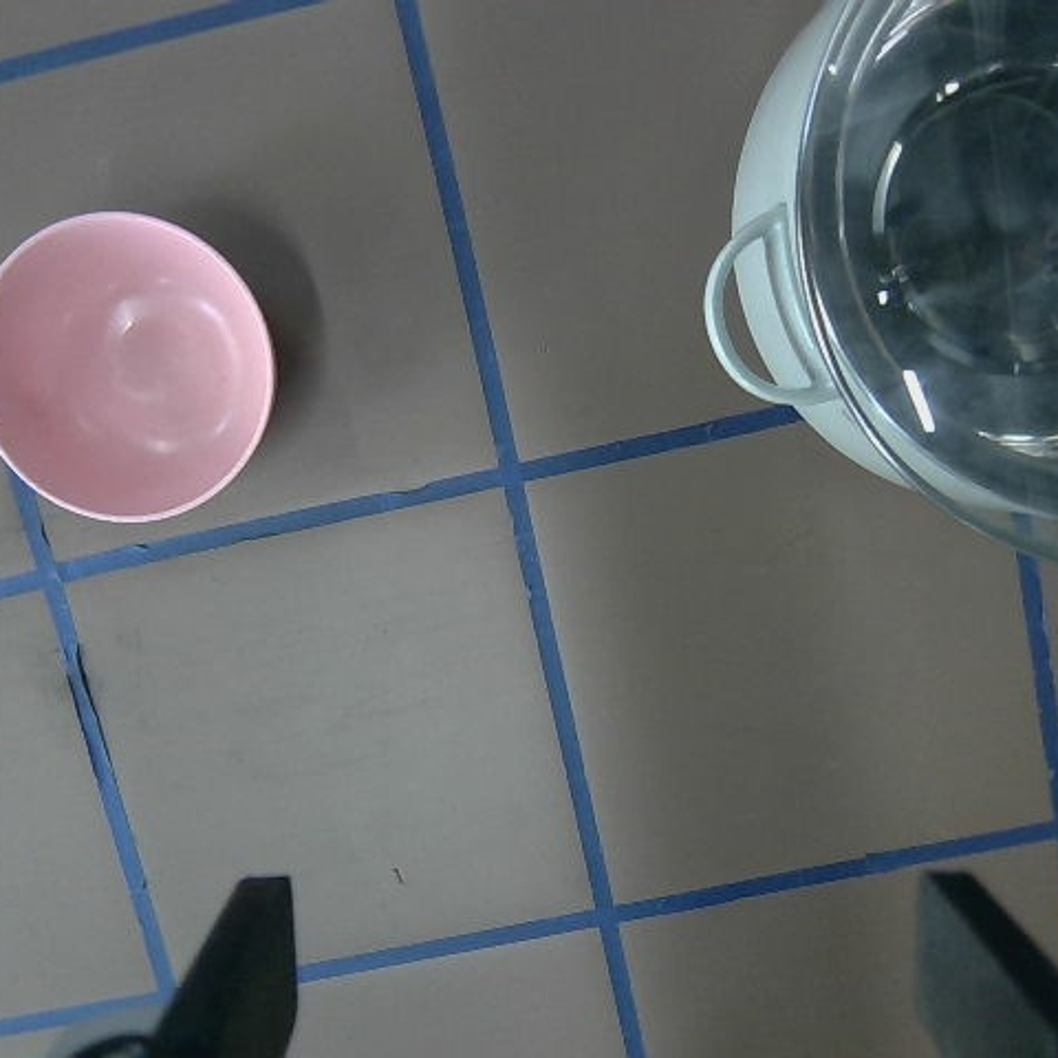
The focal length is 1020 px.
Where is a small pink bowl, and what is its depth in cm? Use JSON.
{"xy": [120, 342], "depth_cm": 49.0}
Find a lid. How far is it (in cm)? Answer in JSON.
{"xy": [1026, 362], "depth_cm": 44.9}
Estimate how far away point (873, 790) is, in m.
0.52
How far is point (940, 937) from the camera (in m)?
0.14
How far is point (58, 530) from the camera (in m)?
0.51
